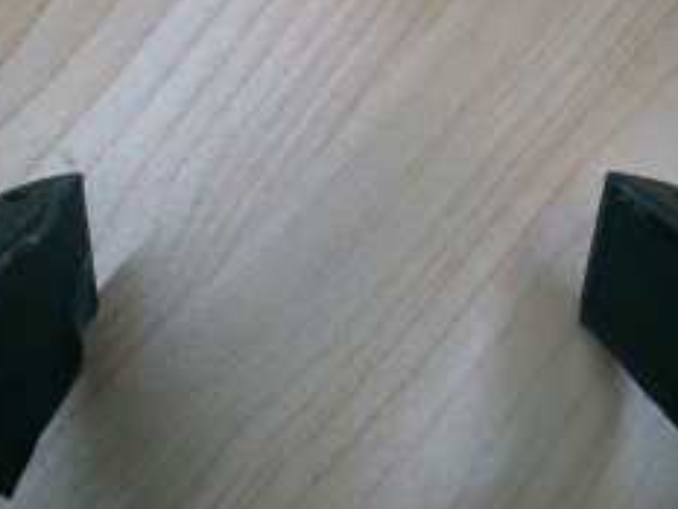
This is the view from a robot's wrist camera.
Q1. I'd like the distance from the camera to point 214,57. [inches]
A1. 4.7 in.

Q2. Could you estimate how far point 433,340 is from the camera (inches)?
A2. 3.9 in.

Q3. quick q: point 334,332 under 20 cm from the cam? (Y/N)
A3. Y.

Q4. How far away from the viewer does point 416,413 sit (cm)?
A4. 9.6 cm.

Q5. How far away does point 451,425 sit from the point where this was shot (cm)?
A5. 9.5 cm.

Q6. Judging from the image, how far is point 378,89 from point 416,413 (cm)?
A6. 5.9 cm.

